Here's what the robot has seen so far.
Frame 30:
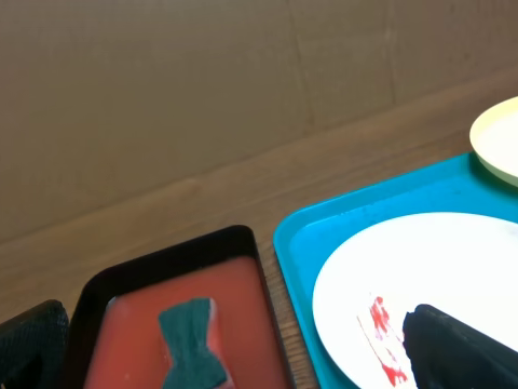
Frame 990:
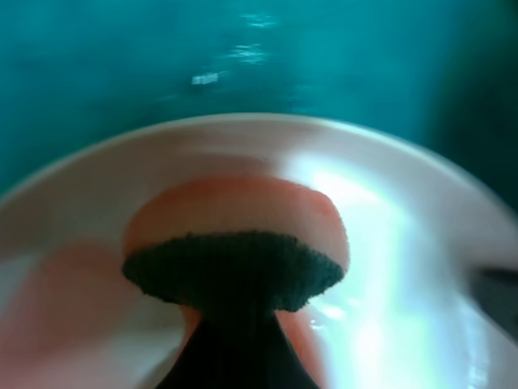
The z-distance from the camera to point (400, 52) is 10.0 centimetres.
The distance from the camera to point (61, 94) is 8.7 centimetres.
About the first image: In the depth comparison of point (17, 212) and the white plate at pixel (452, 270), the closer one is the white plate at pixel (452, 270).
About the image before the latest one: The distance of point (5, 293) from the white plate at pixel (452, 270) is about 55.5 centimetres.
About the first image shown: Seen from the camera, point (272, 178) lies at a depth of 53.0 centimetres.
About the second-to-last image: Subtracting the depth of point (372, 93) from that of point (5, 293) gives -14.3 centimetres.
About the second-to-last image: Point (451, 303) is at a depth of 26.7 centimetres.
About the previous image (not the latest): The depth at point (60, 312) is 8.8 centimetres.
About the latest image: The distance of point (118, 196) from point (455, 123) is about 9.8 centimetres.
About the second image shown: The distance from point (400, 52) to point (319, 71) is 2.4 centimetres.
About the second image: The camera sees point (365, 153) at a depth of 10.0 centimetres.
